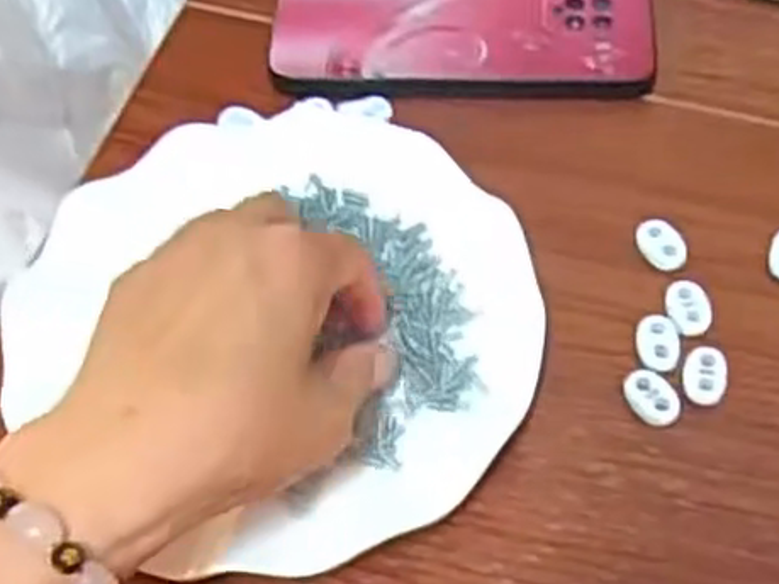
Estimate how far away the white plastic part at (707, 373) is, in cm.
39.7
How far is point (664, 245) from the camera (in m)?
0.422
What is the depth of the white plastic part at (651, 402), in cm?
39.3
